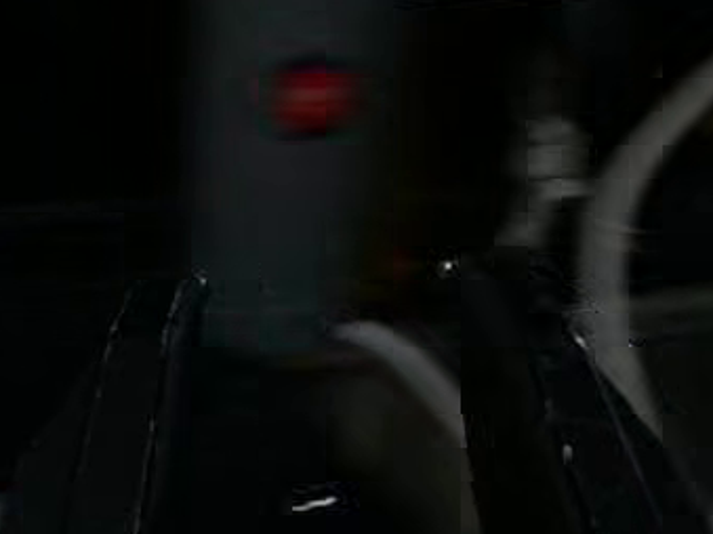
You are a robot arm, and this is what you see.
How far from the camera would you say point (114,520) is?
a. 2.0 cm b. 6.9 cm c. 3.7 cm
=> b. 6.9 cm
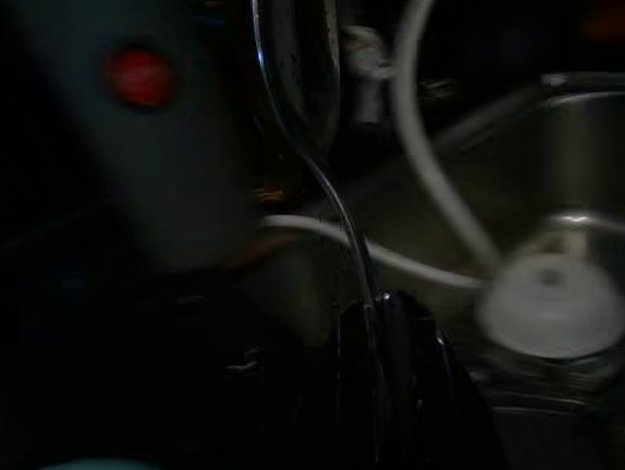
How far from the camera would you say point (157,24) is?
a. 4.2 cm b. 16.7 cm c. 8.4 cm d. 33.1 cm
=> d. 33.1 cm
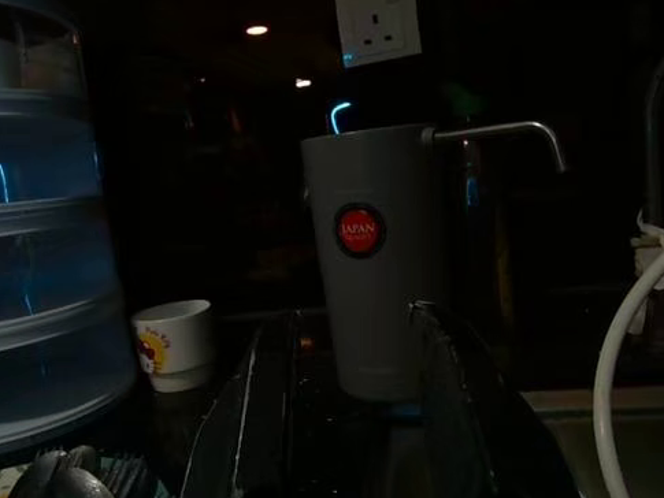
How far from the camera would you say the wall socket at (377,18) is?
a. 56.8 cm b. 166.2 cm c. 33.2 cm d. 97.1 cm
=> a. 56.8 cm
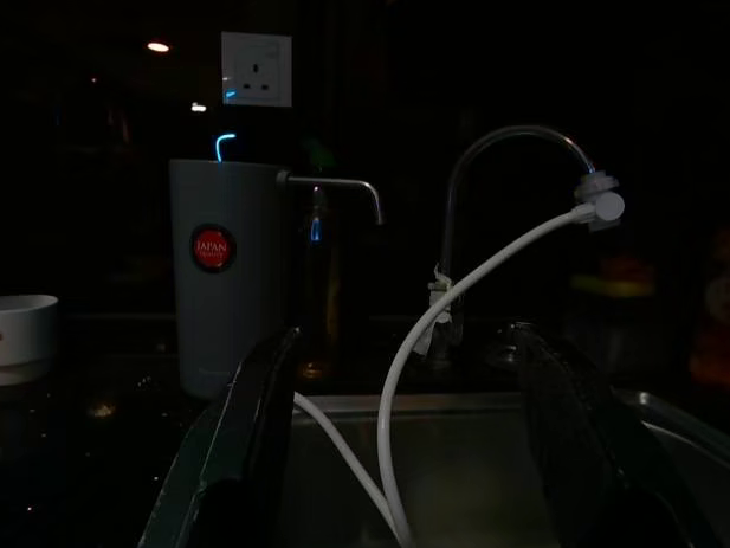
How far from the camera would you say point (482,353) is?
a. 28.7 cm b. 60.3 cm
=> b. 60.3 cm
